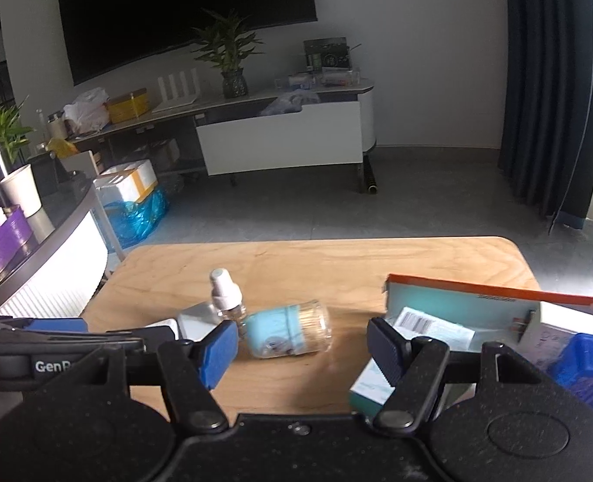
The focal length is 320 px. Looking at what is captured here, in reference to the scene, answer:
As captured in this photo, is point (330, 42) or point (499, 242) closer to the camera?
point (499, 242)

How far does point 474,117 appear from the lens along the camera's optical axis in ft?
4.36

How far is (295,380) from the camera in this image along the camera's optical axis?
10.48 inches

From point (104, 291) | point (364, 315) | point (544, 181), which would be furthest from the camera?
point (544, 181)

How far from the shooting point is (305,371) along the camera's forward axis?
0.27 m

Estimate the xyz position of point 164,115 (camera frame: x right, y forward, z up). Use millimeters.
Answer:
(-567, 1252, 541)

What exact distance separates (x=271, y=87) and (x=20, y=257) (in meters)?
1.28

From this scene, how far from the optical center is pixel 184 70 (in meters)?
1.36

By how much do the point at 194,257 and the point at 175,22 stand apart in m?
1.35

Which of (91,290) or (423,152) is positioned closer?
(91,290)

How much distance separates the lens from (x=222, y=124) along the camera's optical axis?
1098 millimetres

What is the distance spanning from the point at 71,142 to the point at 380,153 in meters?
1.55

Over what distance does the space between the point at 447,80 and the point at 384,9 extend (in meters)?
0.43

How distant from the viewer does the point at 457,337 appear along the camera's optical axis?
235 mm

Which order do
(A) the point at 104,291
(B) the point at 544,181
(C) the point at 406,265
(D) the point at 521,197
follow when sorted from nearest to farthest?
1. (C) the point at 406,265
2. (A) the point at 104,291
3. (B) the point at 544,181
4. (D) the point at 521,197

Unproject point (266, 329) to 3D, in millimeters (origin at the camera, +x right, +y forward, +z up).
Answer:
(-25, 268, -75)

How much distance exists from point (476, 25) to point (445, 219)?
922 mm

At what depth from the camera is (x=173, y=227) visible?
1.30 m

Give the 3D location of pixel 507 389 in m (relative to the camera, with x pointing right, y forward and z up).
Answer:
(0.049, 0.059, -0.034)

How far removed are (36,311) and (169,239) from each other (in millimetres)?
772

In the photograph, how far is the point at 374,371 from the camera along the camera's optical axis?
22.6 centimetres

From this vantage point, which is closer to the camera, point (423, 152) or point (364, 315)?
point (364, 315)

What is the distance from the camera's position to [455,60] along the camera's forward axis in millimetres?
1182
